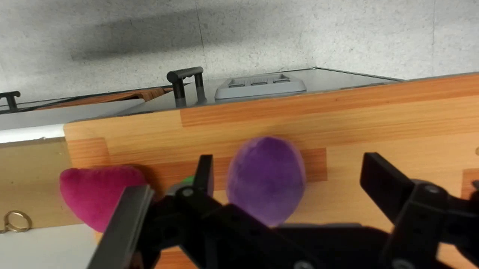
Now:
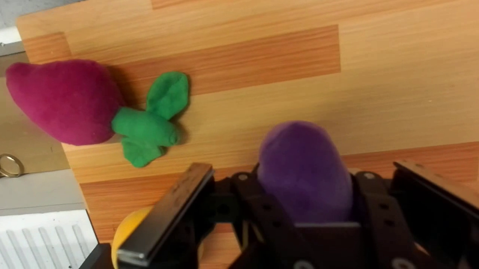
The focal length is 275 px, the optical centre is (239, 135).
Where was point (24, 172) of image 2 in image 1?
[32, 226]
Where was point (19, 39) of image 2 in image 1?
[62, 136]
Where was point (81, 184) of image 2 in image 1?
hidden
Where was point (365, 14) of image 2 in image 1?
[346, 142]
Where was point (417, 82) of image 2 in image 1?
hidden
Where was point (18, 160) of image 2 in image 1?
[27, 216]
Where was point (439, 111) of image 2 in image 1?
hidden
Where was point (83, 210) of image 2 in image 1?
out of view
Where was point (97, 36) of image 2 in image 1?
[133, 143]
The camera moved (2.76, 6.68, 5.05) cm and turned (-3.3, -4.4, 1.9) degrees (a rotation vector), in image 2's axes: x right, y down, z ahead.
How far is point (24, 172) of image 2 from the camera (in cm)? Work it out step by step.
Same point in image 1: (32, 226)
Lens distortion: small
Corrected for the turn = (32, 226) rotated by (3.3, 4.4, -1.9) degrees = (69, 211)
Disparity in x = 69 − 24 = 45 px
Pixels from centre = 69 − 239 = -170 px
Depth = (focal length × move right − pixels from centre × move ahead) / disparity = (275 × 2.76 − (-170) × 5.05) / 45 = (759 − (-858.5)) / 45 = 1617.5 / 45 = 35.9 cm
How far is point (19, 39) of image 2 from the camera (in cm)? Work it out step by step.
Same point in image 1: (62, 136)
Lens distortion: small
Corrected for the turn = (62, 136) rotated by (3.3, 4.4, -1.9) degrees = (90, 126)
Disparity in y = 126 − 39 = 87 px
Pixels from centre = 126 − 135 = -9 px
Depth = (focal length × move down − pixels from centre × move ahead) / disparity = (275 × 6.68 − (-9) × 5.05) / 87 = (1837 − (-45.45)) / 87 = 1882.45 / 87 = 21.6 cm
